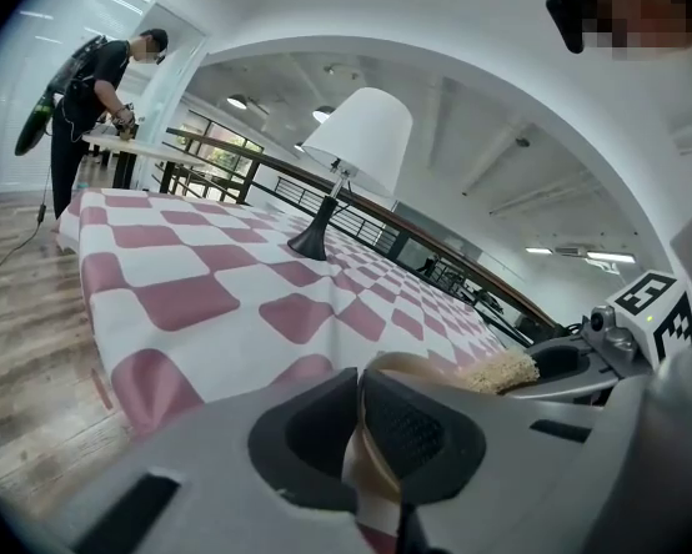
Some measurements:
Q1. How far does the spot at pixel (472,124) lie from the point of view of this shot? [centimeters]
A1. About 269.2 centimeters.

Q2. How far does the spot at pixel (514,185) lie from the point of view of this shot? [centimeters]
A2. About 341.9 centimeters.

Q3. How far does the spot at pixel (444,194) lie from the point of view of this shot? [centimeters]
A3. About 586.7 centimeters.

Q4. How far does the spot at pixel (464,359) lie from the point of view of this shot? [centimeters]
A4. About 30.5 centimeters.

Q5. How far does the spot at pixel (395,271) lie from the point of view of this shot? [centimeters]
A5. About 79.4 centimeters.

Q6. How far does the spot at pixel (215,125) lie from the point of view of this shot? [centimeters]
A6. About 447.2 centimeters.

